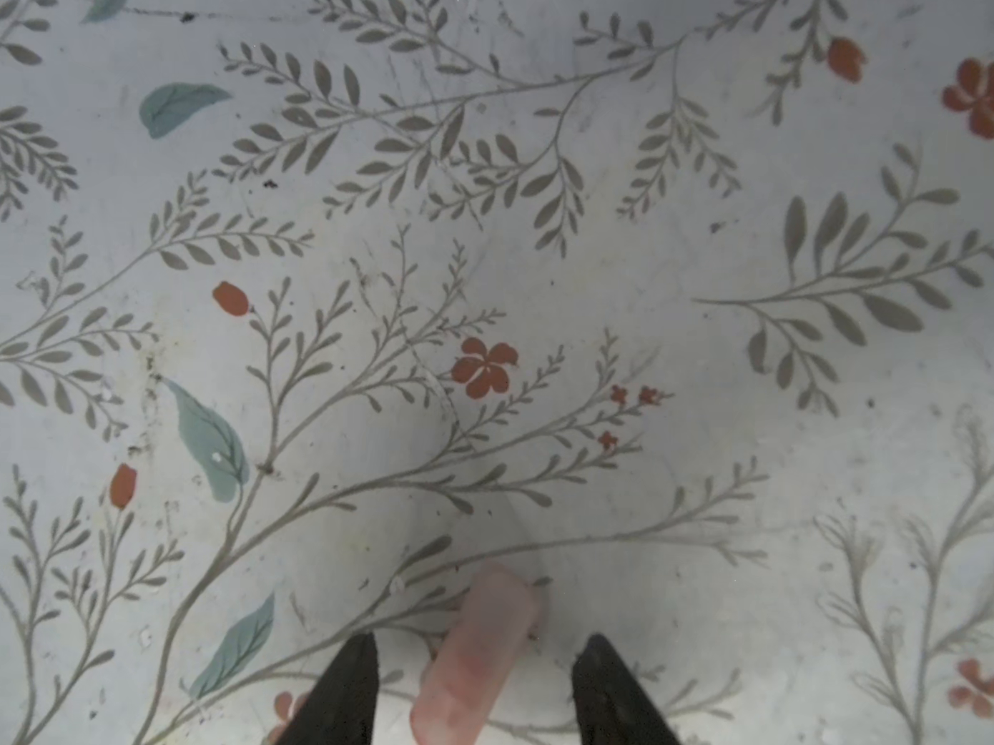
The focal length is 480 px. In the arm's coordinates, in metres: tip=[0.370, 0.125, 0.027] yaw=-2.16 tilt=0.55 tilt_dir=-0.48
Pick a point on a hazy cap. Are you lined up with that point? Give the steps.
Hazy cap: at (474, 668)
Where the gripper would land: (478, 628)
Gap right in the picture ≈ 0.000 m
Gap up in the picture ≈ -0.009 m
Picture right, in the arm's axes = (cos(yaw), sin(yaw)) = (cos(-2.16), sin(-2.16)) = (-0.556, -0.831)
Picture up, in the arm's axes = (-sin(yaw), cos(yaw)) = (0.831, -0.556)
Move = gap right × picture right + gap up × picture up = 0.000 × (-0.556, -0.831) + (-0.009) × (0.831, -0.556) = (-0.007, 0.005) m
New position = tip + move = (0.370, 0.125) + (-0.007, 0.005) = (0.363, 0.130) m
Distance to move = √((-0.007)² + 0.005²) = 0.009 m
Lined up (within 0.02 m)? 0.009 < 0.02, so yes
